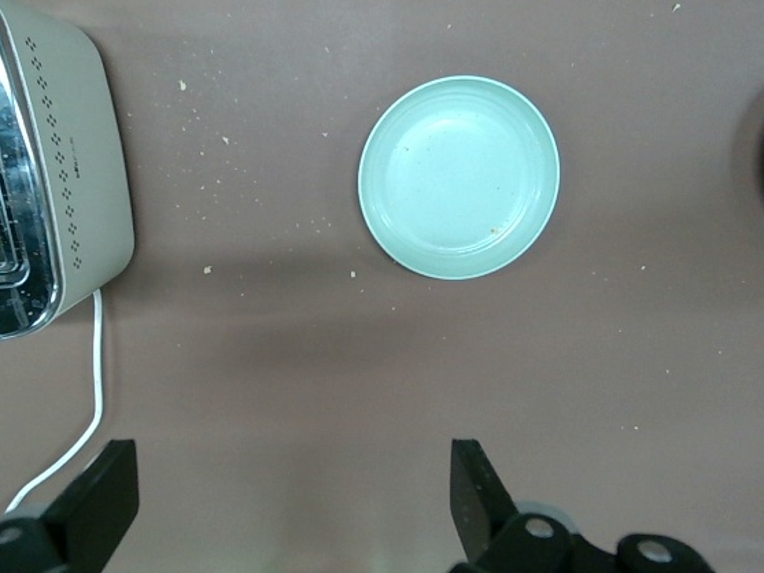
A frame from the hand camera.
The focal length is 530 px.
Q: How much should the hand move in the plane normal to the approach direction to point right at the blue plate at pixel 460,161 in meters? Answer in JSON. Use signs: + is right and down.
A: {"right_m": 0.140, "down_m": -0.118}
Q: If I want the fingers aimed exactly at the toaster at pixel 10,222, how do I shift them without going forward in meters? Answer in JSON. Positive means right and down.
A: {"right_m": -0.205, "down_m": -0.064}
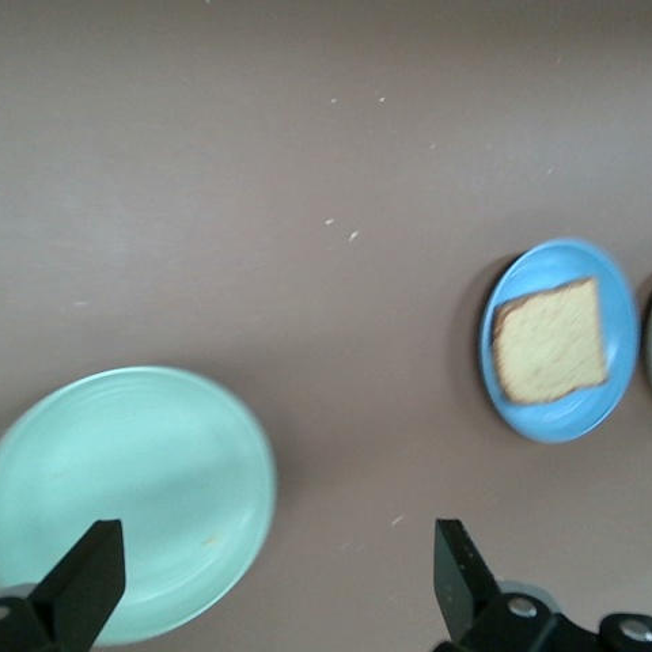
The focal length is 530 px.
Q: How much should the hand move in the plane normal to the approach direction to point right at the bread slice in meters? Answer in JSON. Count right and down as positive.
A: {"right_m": 0.236, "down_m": -0.019}
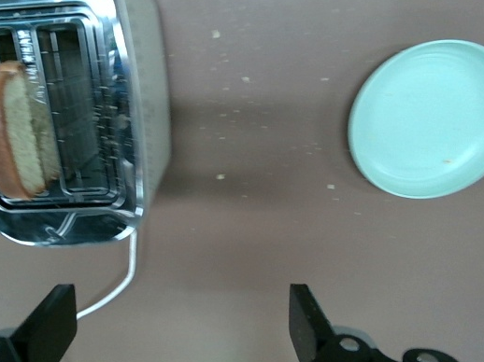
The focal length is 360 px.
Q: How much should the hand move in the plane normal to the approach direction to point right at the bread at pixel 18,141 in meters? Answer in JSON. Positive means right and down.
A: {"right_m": -0.128, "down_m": -0.063}
